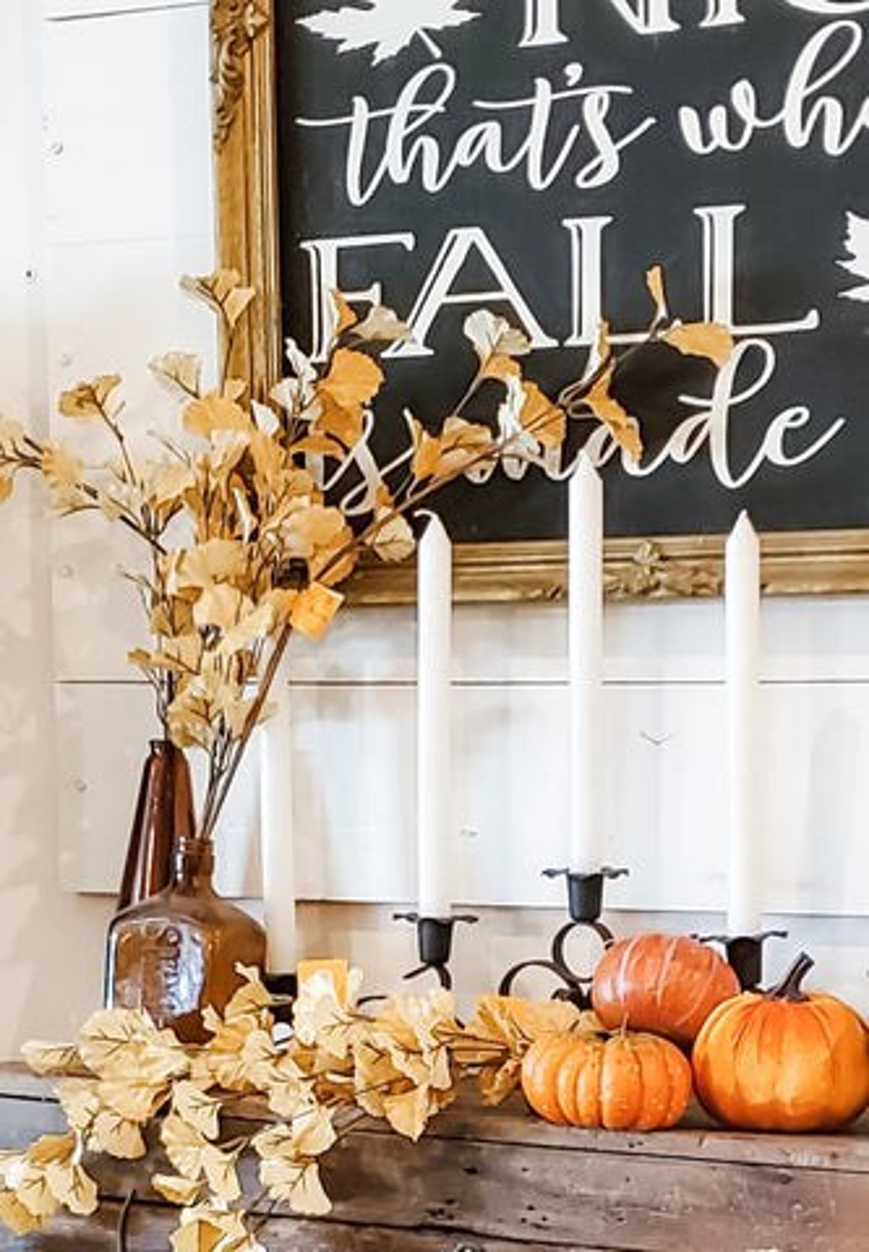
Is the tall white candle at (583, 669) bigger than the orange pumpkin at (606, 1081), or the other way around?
tall white candle

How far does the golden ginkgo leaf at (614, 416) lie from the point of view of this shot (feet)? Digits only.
4.7

